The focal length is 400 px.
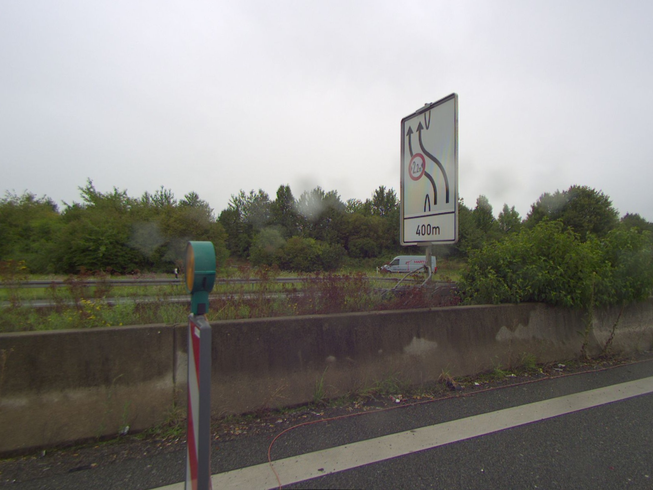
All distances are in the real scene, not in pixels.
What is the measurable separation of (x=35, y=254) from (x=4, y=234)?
19.3ft

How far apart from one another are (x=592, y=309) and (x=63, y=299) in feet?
23.7

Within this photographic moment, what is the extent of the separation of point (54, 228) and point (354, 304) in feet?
115

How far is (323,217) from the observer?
6023cm

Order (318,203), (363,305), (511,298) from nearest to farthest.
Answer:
(363,305)
(511,298)
(318,203)

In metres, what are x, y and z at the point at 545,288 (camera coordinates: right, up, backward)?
(3.04, -0.57, -5.61)

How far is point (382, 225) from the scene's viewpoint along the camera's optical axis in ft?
203

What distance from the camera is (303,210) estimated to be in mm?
64467

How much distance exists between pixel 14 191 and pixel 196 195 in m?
35.7

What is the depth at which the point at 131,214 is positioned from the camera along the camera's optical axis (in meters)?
32.1

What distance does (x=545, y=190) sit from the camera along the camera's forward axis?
62.3 metres

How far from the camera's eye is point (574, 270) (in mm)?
5745

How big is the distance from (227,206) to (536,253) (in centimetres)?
6312

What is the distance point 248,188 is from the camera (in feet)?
214

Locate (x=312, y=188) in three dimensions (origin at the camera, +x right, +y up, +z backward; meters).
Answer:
(-2.24, 8.23, -61.45)

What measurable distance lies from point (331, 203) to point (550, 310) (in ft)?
190

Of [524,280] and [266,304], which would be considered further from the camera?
[524,280]

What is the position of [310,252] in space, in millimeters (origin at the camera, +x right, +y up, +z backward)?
(-1543, -746, -38905)

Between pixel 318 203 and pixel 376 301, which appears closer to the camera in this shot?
pixel 376 301

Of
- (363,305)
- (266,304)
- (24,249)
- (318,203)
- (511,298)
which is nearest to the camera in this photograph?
(266,304)

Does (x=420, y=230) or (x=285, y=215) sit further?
(x=285, y=215)

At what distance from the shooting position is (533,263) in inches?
229

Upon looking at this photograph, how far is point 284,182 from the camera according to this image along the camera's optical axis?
2604 inches
